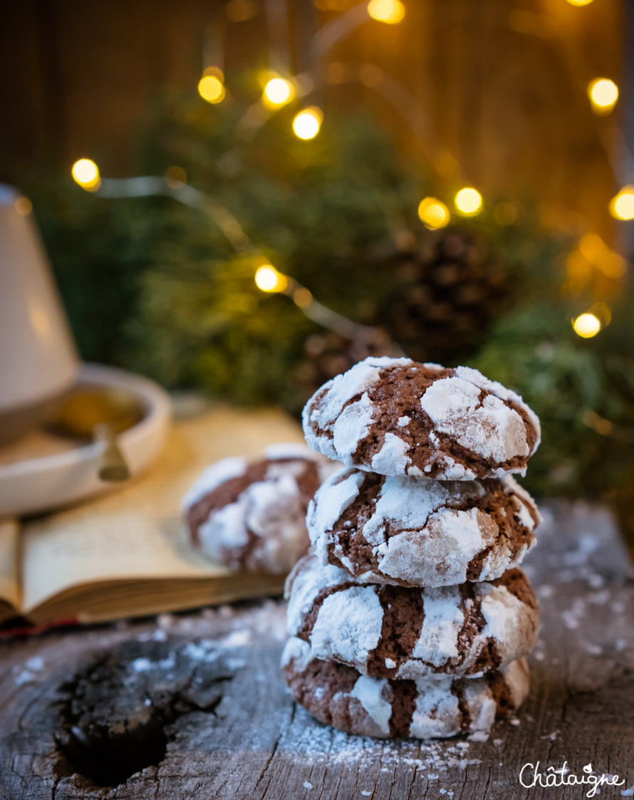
Do you know how wide the pine cone at (x=445, y=295) is, in cm?
approximately 4.6cm
Please, the length of the chocolate crinkle cookie at (x=410, y=622), in cm?
approximately 5.1cm
Could you work out the distance between the pine cone at (x=445, y=295) and the chocolate crinkle cookie at (x=410, y=622), in cm?
approximately 17.8cm
Next, the distance between the bottom cookie in stack at (x=401, y=697) and the top cookie in stack at (x=422, y=422). I need it in cm.
approximately 5.9cm
Compute the real length of the bottom cookie in stack at (x=401, y=697). I need it in cm.
approximately 4.8cm
What's the span of the top cookie in stack at (x=422, y=422) along its longest direction, in cm?
approximately 4.5cm
What's farther from the viewpoint: the chocolate crinkle cookie at (x=410, y=622) or the pine cone at (x=445, y=295)?
the pine cone
